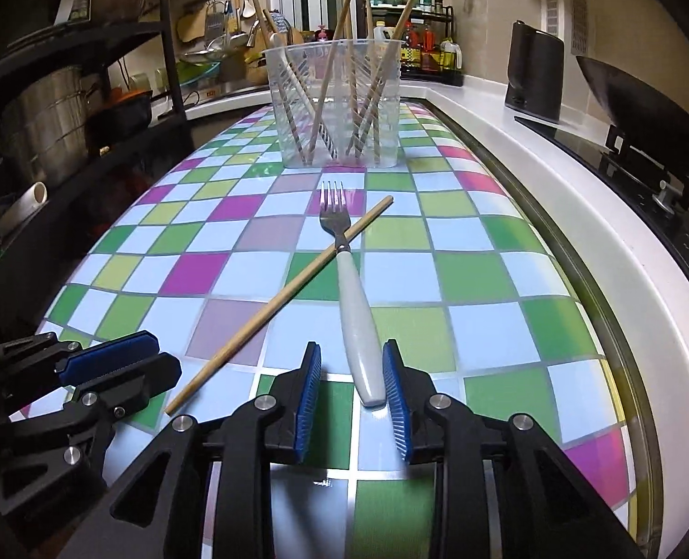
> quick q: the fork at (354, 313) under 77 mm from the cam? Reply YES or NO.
NO
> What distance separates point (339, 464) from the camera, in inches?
3.9
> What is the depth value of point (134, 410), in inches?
3.1
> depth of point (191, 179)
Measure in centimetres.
32.4
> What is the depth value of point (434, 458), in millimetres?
62
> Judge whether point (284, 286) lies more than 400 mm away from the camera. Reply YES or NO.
NO
